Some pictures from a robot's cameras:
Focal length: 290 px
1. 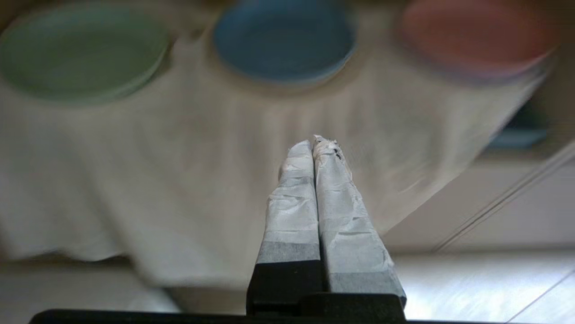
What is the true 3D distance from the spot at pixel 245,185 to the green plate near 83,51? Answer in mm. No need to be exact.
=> Approximately 295 millimeters
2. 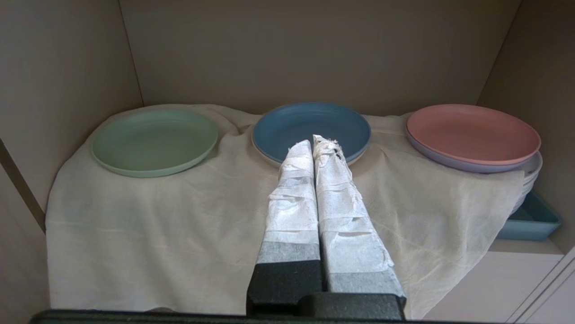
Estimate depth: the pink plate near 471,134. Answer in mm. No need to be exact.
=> Approximately 526 millimeters
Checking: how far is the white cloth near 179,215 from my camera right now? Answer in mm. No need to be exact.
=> Approximately 425 millimeters
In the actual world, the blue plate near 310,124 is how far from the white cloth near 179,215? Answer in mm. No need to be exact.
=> Approximately 282 millimeters
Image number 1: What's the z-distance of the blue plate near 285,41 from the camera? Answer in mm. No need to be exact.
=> Approximately 414 millimeters
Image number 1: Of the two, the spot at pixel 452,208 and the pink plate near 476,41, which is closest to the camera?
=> The pink plate near 476,41
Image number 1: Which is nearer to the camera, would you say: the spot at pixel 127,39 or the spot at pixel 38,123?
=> The spot at pixel 38,123
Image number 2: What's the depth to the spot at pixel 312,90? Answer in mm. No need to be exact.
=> Approximately 679 millimeters
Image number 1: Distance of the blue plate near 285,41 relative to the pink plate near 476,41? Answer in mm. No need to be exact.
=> Approximately 288 millimeters
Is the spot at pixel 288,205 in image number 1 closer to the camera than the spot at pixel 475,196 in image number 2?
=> Yes
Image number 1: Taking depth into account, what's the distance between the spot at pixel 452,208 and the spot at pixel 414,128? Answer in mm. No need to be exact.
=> Approximately 263 millimeters
